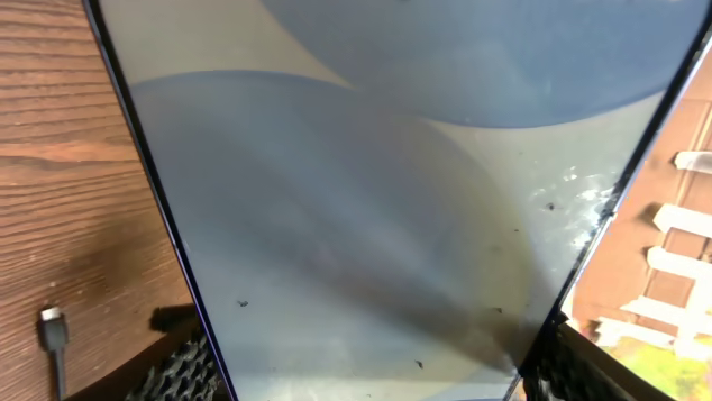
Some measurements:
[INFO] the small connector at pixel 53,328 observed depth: 22 centimetres
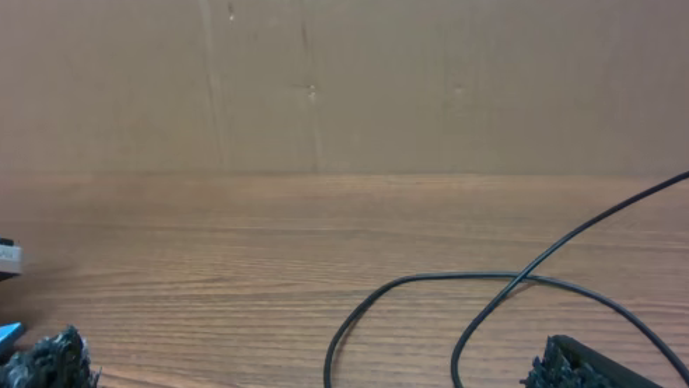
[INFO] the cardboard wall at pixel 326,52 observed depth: 59 centimetres
